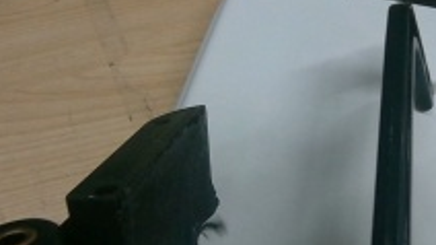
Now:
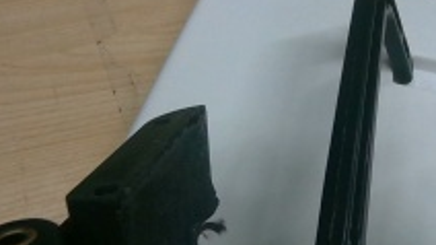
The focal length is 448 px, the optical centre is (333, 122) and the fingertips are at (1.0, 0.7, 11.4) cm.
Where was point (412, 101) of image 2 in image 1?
[433, 129]
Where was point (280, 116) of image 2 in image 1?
[307, 148]
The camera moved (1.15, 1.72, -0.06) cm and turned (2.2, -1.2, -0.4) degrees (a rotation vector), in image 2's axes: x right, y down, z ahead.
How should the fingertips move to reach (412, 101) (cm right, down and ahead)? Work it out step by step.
In image 1: (433, 129)
Lens distortion: small
Without the rotation = (433, 129) rotated by (-2.2, 1.2, 0.4) degrees = (443, 147)
Disparity in y = 147 - 101 = 46 px
Pixels from centre = 147 - 122 = 25 px
Depth = (focal length × move down - pixels from centre × move ahead) / disparity = (448 × 1.72 - 25 × (-0.06)) / 46 = (770.56 - (-1.5)) / 46 = 772.06 / 46 = 16.8 cm
Right of the camera = (x - centre x) × depth / focal length = (412 - 333) × 16.8 / 448 = 3.0 cm
Down from the camera = (y - centre y) × depth / focal length = (101 - 122) × 16.8 / 448 = -0.8 cm
Offset = (right, down, depth) - fingertips = (3.0, -0.8, 16.8) - (1.0, 0.7, 11.4) = (2.0, -1.5, 5.4) cm
Is that point where the fingertips would close? no
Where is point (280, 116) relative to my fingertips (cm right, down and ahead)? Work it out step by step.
In image 1: (307, 148)
Lens distortion: small
Without the rotation = (307, 148) rotated by (-2.2, 1.2, 0.4) degrees = (316, 165)
Disparity in y = 165 - 116 = 49 px
Pixels from centre = 165 - 122 = 43 px
Depth = (focal length × move down - pixels from centre × move ahead) / disparity = (448 × 1.72 - 43 × (-0.06)) / 49 = (770.56 - (-2.58)) / 49 = 773.14 / 49 = 15.8 cm
Right of the camera = (x - centre x) × depth / focal length = (280 - 333) × 15.8 / 448 = -1.9 cm
Down from the camera = (y - centre y) × depth / focal length = (116 - 122) × 15.8 / 448 = -0.2 cm
Offset = (right, down, depth) - fingertips = (-1.9, -0.2, 15.8) - (1.0, 0.7, 11.4) = (-2.9, -0.9, 4.4) cm
Is that point where the fingertips would close? no
